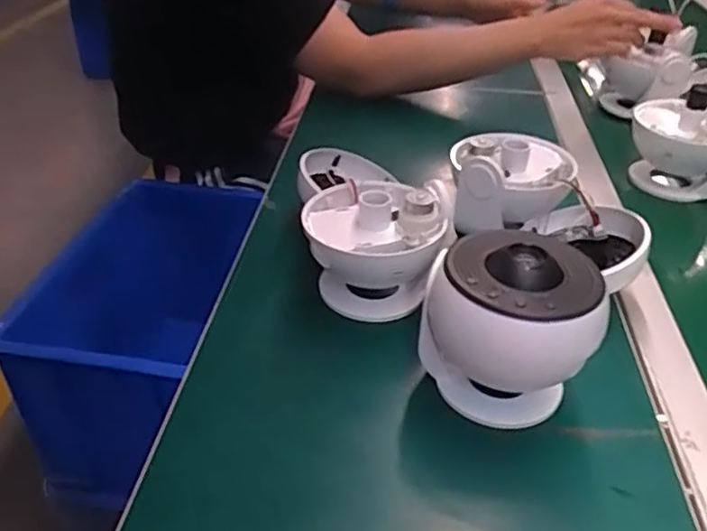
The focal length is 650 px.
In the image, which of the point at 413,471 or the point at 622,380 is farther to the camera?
the point at 622,380

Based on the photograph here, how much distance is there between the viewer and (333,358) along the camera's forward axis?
51.6 centimetres

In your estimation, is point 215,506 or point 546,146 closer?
point 215,506

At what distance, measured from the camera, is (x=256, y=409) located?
47.4cm

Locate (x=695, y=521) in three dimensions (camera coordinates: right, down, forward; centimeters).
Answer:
(20.9, 15.6, 39.9)

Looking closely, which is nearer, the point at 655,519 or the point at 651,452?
the point at 655,519

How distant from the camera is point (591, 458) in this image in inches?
17.26

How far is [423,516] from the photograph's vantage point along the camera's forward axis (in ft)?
1.354

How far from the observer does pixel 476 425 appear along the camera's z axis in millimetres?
462

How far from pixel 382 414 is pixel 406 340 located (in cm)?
7.5

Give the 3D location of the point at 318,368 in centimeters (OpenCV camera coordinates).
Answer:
(-2.7, 8.0, 50.5)

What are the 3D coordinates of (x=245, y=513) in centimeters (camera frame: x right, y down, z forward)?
(-6.7, 15.3, 40.3)

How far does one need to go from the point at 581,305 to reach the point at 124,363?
0.532 metres

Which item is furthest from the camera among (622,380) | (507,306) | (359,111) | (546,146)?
(359,111)

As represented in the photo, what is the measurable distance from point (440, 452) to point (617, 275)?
20.9 cm

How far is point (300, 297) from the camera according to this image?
22.69 inches

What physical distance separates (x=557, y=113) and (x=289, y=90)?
409 mm

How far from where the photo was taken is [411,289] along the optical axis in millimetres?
574

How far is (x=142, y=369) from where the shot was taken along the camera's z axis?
2.441ft

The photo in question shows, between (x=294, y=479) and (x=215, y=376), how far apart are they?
122 mm

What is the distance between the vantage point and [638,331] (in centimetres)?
54.9

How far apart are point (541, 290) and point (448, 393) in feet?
0.359

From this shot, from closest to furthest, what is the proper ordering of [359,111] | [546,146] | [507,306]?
[507,306], [546,146], [359,111]
